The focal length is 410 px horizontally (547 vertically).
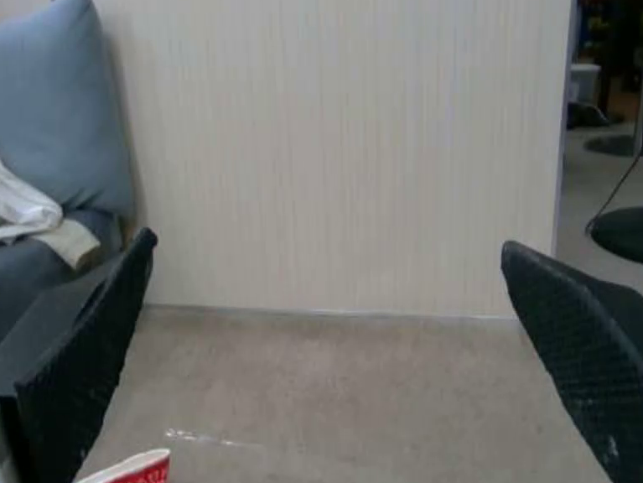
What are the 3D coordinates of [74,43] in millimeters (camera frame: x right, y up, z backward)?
(-611, 368, -983)

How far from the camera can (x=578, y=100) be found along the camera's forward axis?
312.7 centimetres

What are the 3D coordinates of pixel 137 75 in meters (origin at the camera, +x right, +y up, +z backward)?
(-0.502, 0.341, -1.099)

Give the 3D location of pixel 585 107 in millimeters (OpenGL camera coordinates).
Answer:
(1870, 710, -3013)

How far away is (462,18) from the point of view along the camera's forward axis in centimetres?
94.0

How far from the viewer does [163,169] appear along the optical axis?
1.151 meters

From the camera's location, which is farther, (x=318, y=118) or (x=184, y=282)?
(x=184, y=282)

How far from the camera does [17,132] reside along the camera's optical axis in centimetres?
102.0

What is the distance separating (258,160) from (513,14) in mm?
646

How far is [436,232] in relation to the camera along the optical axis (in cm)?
106.0

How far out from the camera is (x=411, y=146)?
1.021 m

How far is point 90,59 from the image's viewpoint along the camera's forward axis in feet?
3.322

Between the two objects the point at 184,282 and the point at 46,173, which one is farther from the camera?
the point at 184,282

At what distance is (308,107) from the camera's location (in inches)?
41.03

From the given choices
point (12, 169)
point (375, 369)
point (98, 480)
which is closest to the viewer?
point (98, 480)

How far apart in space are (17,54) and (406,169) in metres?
0.999

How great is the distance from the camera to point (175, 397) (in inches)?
35.91

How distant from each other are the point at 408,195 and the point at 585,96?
2.816m

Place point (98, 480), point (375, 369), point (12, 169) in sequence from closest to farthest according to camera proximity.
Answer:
1. point (98, 480)
2. point (375, 369)
3. point (12, 169)

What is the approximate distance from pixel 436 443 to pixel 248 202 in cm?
66.2

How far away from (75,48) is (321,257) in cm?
73.9

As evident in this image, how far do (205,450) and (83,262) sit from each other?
1.655 feet

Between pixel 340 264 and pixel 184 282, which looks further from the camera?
pixel 184 282
